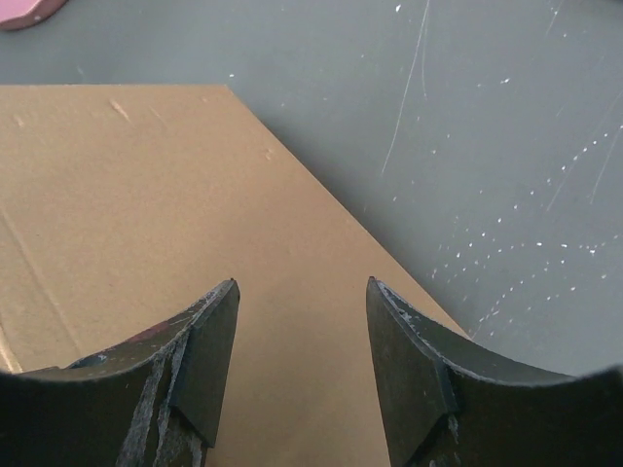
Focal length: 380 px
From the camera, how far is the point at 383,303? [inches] 4.8 inches.
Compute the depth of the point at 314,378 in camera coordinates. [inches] 6.6 inches.
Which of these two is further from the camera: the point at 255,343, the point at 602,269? The point at 602,269.
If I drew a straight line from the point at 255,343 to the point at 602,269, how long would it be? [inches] 9.5 inches.
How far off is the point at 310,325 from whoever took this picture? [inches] 7.3 inches.
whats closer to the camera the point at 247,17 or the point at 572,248 The point at 572,248.
